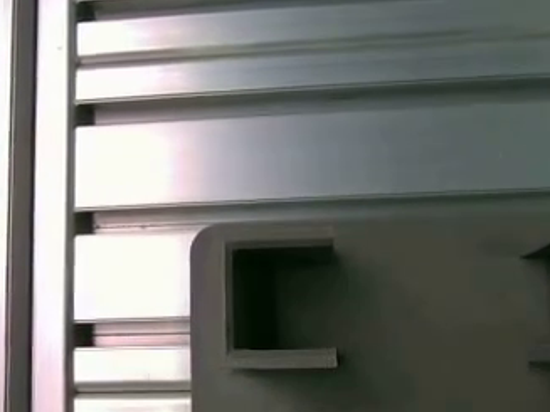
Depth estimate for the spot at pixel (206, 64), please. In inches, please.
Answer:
9.4
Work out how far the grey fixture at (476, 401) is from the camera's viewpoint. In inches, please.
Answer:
8.3
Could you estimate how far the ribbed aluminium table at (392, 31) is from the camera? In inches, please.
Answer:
9.4
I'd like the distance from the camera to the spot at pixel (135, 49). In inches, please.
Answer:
9.5
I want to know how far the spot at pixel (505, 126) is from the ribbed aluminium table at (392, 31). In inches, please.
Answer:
2.0
